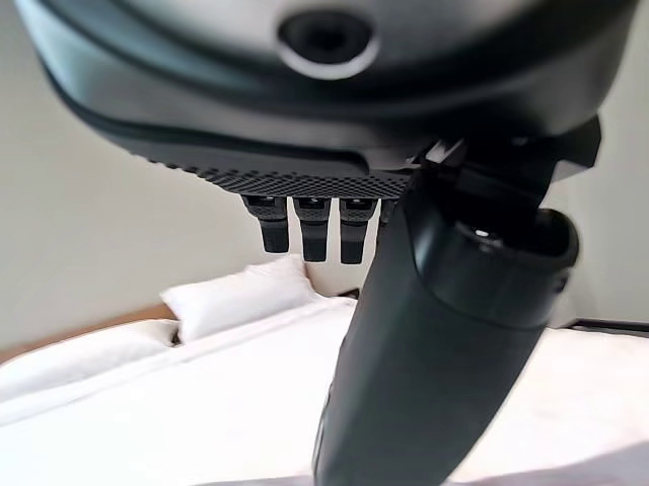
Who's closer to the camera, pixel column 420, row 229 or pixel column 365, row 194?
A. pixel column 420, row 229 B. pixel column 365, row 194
A.
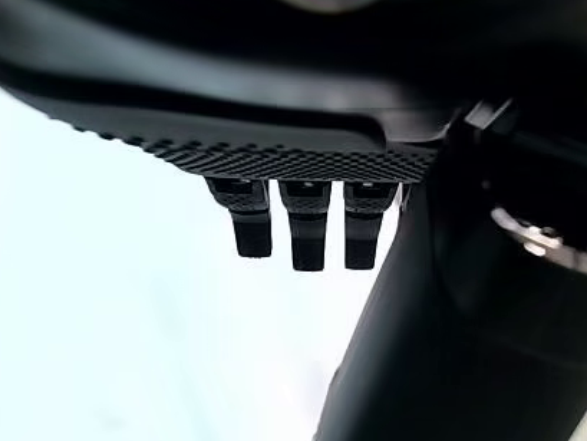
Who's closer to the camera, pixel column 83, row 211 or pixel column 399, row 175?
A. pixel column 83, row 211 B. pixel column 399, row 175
B.
